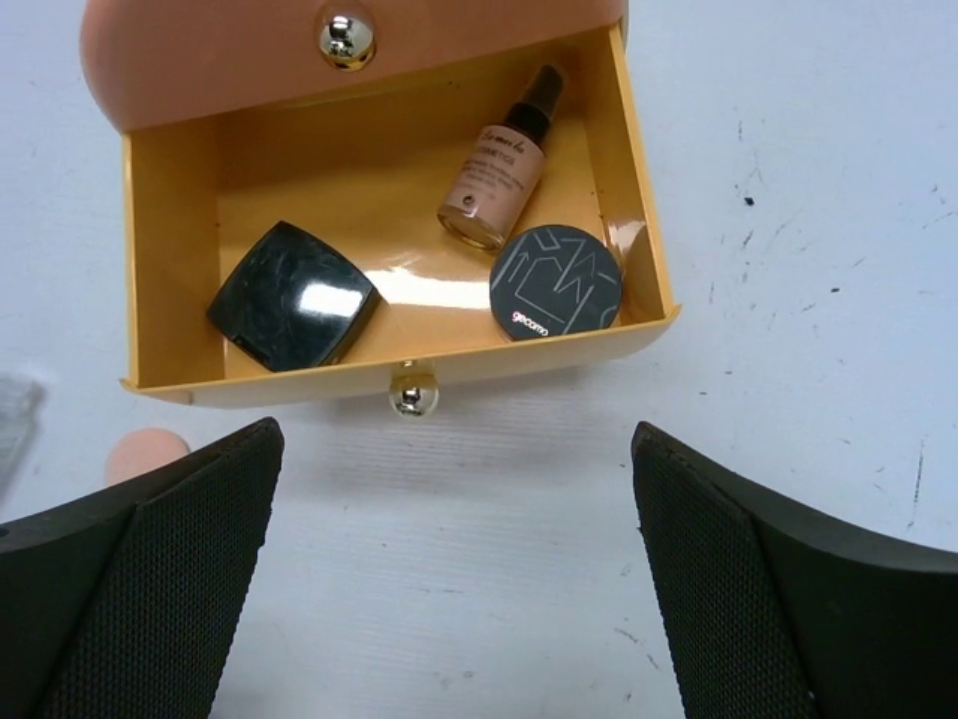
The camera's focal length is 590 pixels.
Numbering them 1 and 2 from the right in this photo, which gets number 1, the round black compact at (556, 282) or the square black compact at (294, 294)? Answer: the round black compact
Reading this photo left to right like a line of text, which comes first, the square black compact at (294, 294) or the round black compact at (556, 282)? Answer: the square black compact
